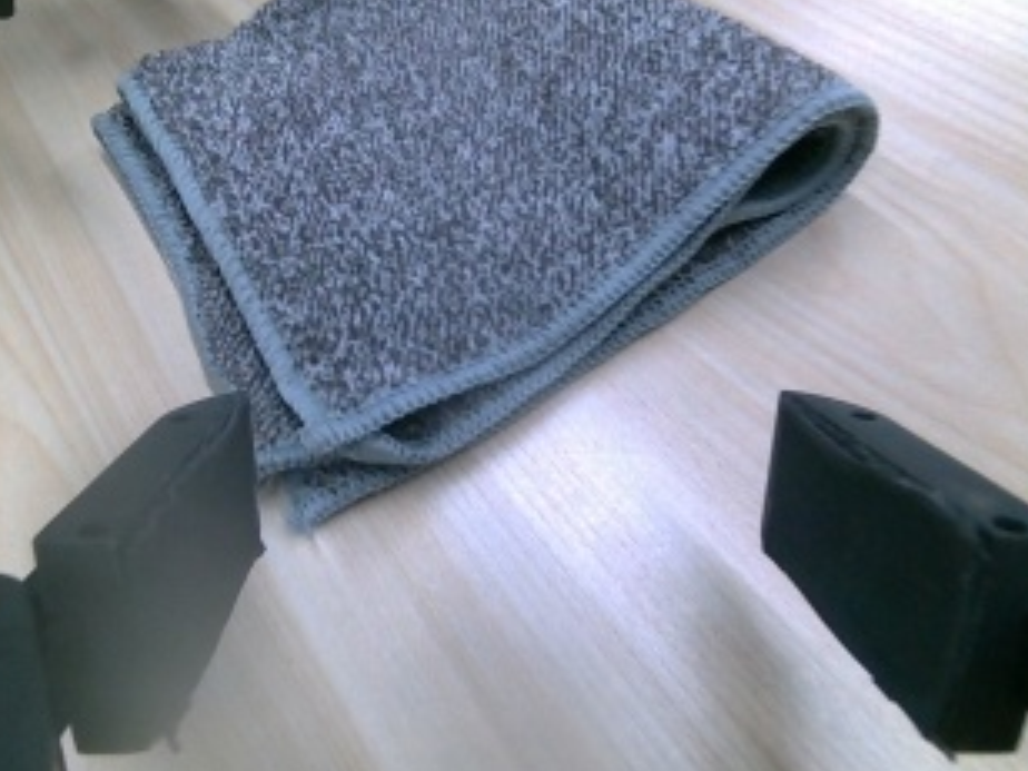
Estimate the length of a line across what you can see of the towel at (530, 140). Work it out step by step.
Physical size ≈ 14.2 cm
Edges: (188, 312), (749, 31)
Size in pixels = sqrt((749 - 188)^2 + (312 - 31)^2) = 627 px
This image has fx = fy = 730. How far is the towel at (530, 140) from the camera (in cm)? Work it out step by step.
Depth = focal length * physical size / size in pixels = 730 * 14.2 / 627 = 16.5 cm
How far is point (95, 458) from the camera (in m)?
0.156
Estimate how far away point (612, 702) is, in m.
0.117
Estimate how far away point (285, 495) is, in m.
0.144
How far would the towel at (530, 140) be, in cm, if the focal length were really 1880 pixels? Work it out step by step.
Depth = focal length * physical size / size in pixels = 1880 * 14.2 / 627 = 42.6 cm
